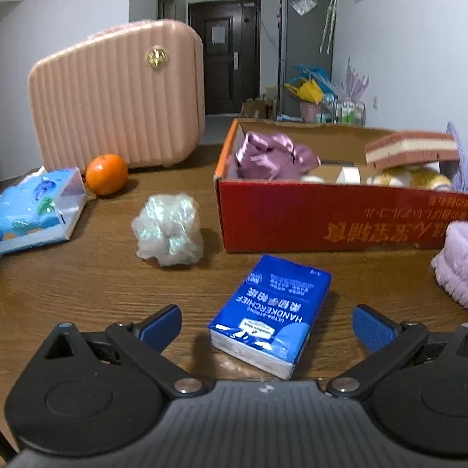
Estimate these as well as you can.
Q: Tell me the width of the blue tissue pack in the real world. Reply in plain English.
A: About 5.2cm.
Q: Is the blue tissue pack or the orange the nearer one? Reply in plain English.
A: That's the blue tissue pack.
